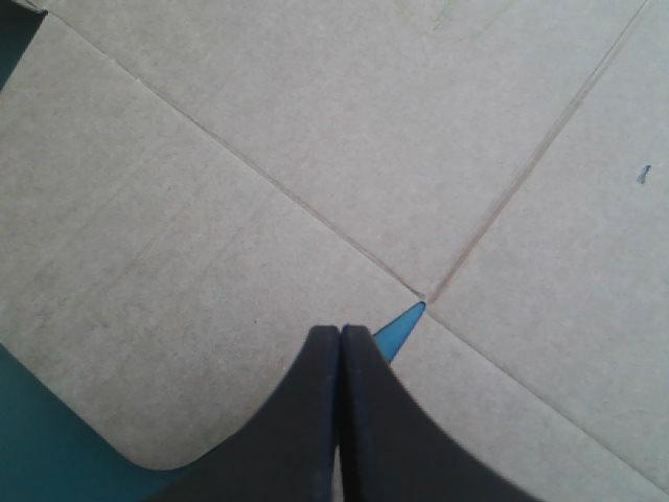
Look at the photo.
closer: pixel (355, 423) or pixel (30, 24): pixel (355, 423)
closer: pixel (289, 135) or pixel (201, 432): pixel (201, 432)
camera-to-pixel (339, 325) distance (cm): 17.6
